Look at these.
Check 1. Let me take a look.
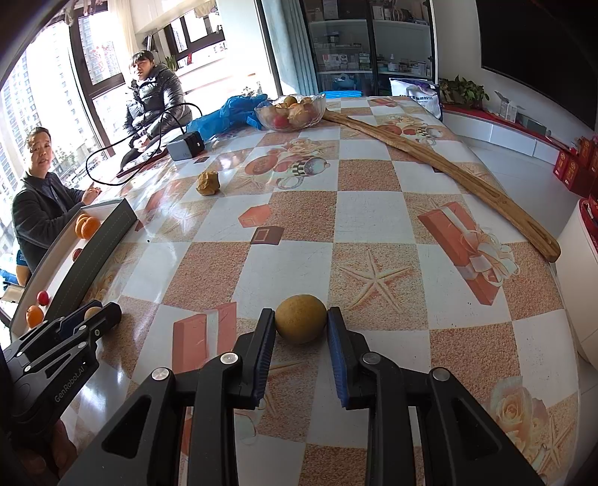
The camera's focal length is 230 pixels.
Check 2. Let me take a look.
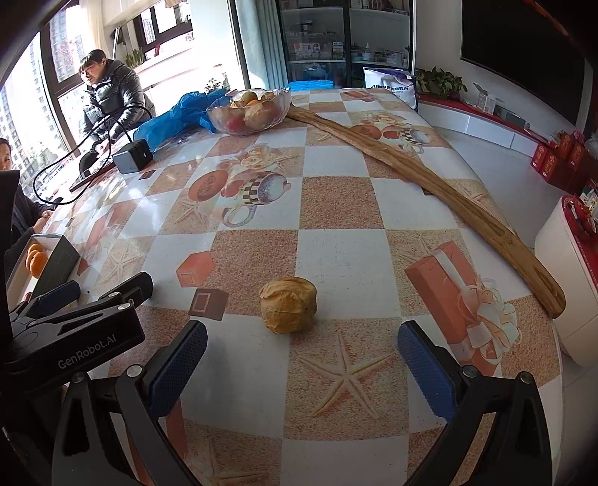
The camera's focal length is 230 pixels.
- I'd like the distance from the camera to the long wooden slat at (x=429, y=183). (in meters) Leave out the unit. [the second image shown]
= 0.170
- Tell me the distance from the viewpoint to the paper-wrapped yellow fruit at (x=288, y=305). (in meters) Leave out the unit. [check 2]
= 0.104
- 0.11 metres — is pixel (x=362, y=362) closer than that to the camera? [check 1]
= Yep
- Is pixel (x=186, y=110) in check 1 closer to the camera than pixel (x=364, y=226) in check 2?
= Nope
